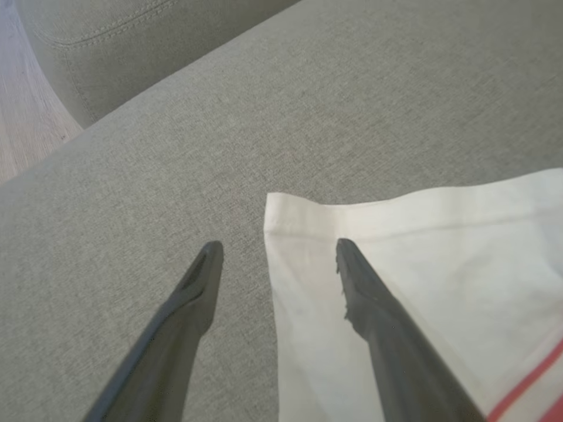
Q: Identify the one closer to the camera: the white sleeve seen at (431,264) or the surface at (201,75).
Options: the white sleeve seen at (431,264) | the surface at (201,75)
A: the white sleeve seen at (431,264)
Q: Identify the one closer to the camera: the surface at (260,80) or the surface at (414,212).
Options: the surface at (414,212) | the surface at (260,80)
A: the surface at (414,212)
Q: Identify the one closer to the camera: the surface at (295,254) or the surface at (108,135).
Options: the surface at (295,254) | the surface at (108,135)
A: the surface at (295,254)
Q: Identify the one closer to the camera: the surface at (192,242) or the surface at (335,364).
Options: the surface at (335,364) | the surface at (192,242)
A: the surface at (335,364)
